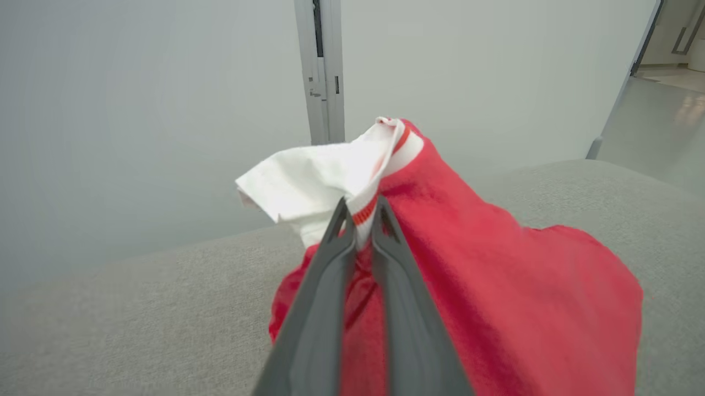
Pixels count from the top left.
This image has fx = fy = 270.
What depth does the camera see the spot at pixel (574, 66) at?
A. 135.5 inches
B. 28.6 inches
C. 62.3 inches
Answer:
B
What distance separates the spot at pixel (574, 66) from the spot at pixel (320, 82)?
A. 28.6 inches
B. 135.3 inches
C. 80.6 inches
D. 48.0 inches
Answer:
A
Distance, the spot at pixel (124, 273) to the spot at pixel (407, 113)?
A. 23.1 inches
B. 12.6 inches
Answer:
A
